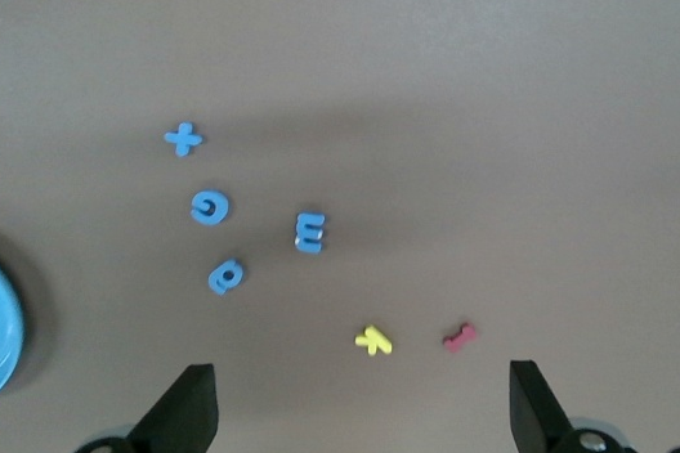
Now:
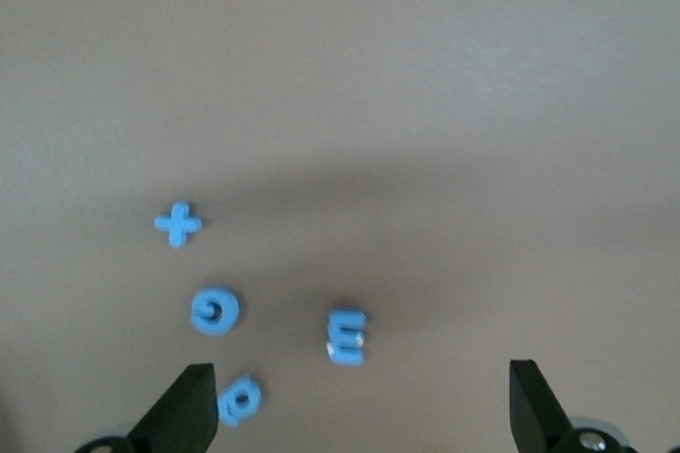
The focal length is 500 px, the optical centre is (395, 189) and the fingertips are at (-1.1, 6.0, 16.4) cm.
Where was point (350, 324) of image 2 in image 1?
[315, 223]
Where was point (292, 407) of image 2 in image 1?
[266, 283]
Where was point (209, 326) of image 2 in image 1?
[204, 217]
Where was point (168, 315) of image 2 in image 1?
[171, 208]
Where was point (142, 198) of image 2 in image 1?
[154, 118]
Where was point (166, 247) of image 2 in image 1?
[173, 156]
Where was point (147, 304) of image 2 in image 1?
[156, 199]
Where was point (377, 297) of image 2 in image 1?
[348, 208]
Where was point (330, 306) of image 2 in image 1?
[302, 209]
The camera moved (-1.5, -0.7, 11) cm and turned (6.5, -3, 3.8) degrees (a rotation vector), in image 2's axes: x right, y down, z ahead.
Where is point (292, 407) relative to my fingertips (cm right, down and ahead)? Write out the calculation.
Same point in image 1: (266, 283)
Lens distortion: small
Without the rotation = (266, 283) rotated by (-6.5, 3, -3.8) degrees = (299, 349)
Disparity in y = 349 - 407 = -58 px
Pixels from centre = 349 - 189 = 160 px
Depth = (focal length * move down - pixels from centre * move ahead) / disparity = (500 * (-0.7) - 160 * 11) / (-58) = (-350 - 1760) / (-58) = -2110 / (-58) = 36.4 cm
Right of the camera = (x - centre x) * depth / focal length = (292 - 395) * 36.4 / 500 = -7.5 cm
Down from the camera = (y - centre y) * depth / focal length = (407 - 189) * 36.4 / 500 = 15.9 cm
From the fingertips = (right, down, depth) - fingertips = (-7.5, 15.9, 36.4) - (-1.1, 6.0, 16.4) = (-6.4, 9.9, 20.0) cm
Between the fingers? no
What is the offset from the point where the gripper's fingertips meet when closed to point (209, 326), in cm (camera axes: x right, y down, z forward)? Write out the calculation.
Same point in image 1: (204, 217)
Lens distortion: small
Without the rotation = (204, 217) rotated by (-6.5, 3, -3.8) degrees = (235, 285)
Disparity in y = 285 - 326 = -41 px
Pixels from centre = 285 - 189 = 96 px
Depth = (focal length * move down - pixels from centre * move ahead) / disparity = (500 * (-0.7) - 96 * 11) / (-41) = (-350 - 1056) / (-41) = -1406 / (-41) = 34.3 cm
Right of the camera = (x - centre x) * depth / focal length = (209 - 395) * 34.3 / 500 = -12.8 cm
Down from the camera = (y - centre y) * depth / focal length = (326 - 189) * 34.3 / 500 = 9.4 cm
From the fingertips = (right, down, depth) - fingertips = (-12.8, 9.4, 34.3) - (-1.1, 6.0, 16.4) = (-11.7, 3.4, 17.9) cm
Between the fingers? no
